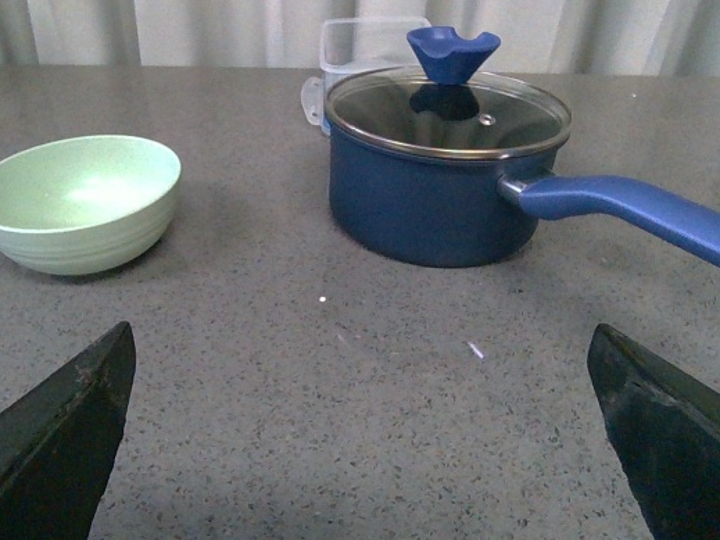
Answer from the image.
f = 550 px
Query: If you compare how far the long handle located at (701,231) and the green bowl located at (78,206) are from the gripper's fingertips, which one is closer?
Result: the long handle
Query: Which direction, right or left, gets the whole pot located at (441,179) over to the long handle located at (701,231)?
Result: right
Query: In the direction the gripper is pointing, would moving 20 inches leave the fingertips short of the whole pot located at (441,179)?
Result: no
